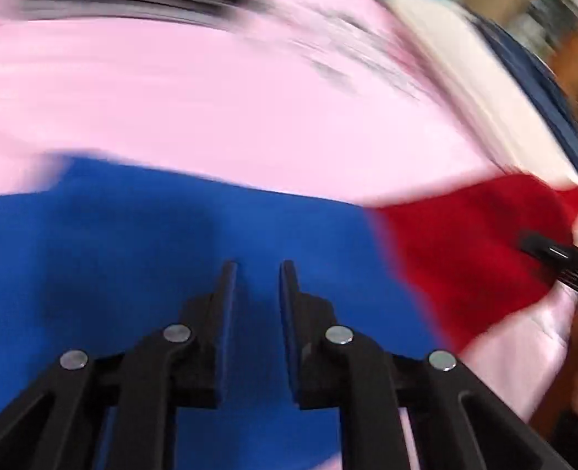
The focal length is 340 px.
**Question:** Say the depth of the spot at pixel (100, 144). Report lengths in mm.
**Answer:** 202 mm

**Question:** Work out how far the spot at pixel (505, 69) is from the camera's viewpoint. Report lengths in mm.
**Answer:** 546 mm

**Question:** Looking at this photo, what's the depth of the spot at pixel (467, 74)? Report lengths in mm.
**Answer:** 539 mm

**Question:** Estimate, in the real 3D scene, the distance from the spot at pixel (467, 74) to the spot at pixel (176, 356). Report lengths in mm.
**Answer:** 683 mm

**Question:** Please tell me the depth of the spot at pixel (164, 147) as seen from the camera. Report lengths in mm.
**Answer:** 228 mm

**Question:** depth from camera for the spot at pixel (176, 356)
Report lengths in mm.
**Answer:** 71 mm

